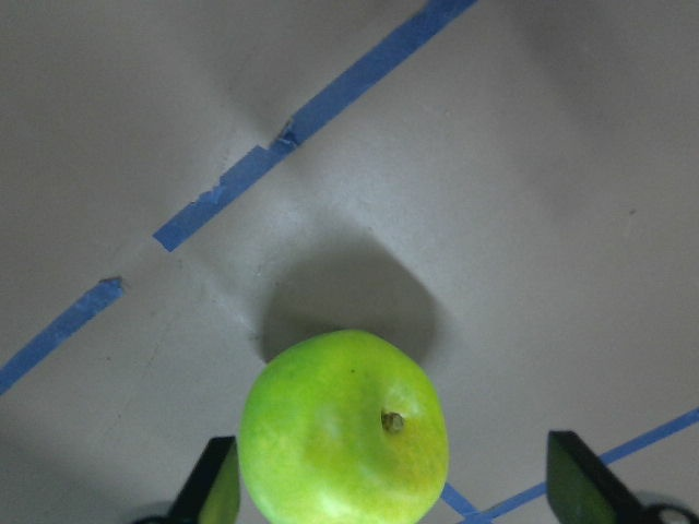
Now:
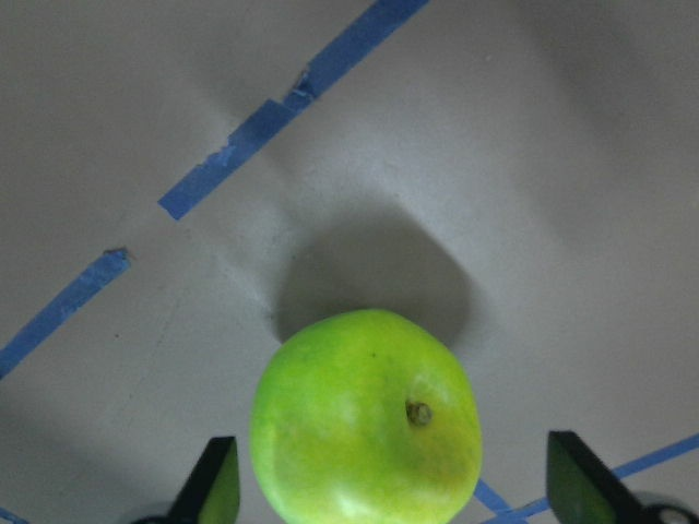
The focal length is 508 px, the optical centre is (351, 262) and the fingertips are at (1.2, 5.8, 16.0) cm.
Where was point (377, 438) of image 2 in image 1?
[356, 444]
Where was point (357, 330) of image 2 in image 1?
[337, 349]
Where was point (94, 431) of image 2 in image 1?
[82, 451]
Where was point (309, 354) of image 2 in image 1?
[295, 371]
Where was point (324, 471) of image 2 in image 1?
[310, 475]
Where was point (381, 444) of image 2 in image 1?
[360, 450]
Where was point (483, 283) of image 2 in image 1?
[447, 304]
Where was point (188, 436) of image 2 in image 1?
[174, 452]
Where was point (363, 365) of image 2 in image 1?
[343, 380]
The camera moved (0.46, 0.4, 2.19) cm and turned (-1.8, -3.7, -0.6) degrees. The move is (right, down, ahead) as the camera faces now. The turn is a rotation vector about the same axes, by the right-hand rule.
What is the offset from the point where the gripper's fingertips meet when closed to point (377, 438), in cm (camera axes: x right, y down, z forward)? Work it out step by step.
In image 1: (356, 444)
Lens distortion: small
Without the rotation = (356, 444) rotated by (1.8, 3.7, 0.6) degrees = (387, 427)
Disparity in y = 427 - 438 = -11 px
Pixels from centre = 427 - 262 = 165 px
Depth = (focal length * move down - pixels from centre * move ahead) / disparity = (508 * 0.4 - 165 * 2.19) / (-11) = (203.2 - 361.35) / (-11) = -158.15 / (-11) = 14.4 cm
Right of the camera = (x - centre x) * depth / focal length = (377 - 351) * 14.4 / 508 = 0.7 cm
Down from the camera = (y - centre y) * depth / focal length = (438 - 262) * 14.4 / 508 = 5.0 cm
Offset = (right, down, depth) - fingertips = (0.7, 5.0, 14.4) - (1.2, 5.8, 16.0) = (-0.5, -0.8, -1.6) cm
Between the fingers? yes
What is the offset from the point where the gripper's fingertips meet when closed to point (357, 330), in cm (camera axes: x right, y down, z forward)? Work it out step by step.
In image 1: (337, 349)
Lens distortion: small
Without the rotation = (337, 349) rotated by (1.8, 3.7, 0.6) degrees = (369, 333)
Disparity in x = 369 - 357 = 12 px
Pixels from centre = 369 - 351 = 18 px
Depth = (focal length * move right - pixels from centre * move ahead) / disparity = (508 * 0.46 - 18 * 2.19) / 12 = (233.68 - 39.42) / 12 = 194.26 / 12 = 16.2 cm
Right of the camera = (x - centre x) * depth / focal length = (357 - 351) * 16.2 / 508 = 0.2 cm
Down from the camera = (y - centre y) * depth / focal length = (330 - 262) * 16.2 / 508 = 2.2 cm
Offset = (right, down, depth) - fingertips = (0.2, 2.2, 16.2) - (1.2, 5.8, 16.0) = (-1.0, -3.6, 0.2) cm
Between the fingers? no
